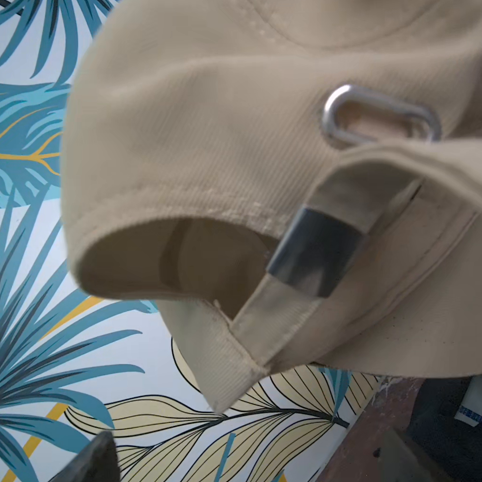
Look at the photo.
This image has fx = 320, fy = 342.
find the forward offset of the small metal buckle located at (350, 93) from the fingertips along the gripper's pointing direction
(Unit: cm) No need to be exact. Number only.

2

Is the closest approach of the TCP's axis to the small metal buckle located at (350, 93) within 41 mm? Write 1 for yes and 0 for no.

0

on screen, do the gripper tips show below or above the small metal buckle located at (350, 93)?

below

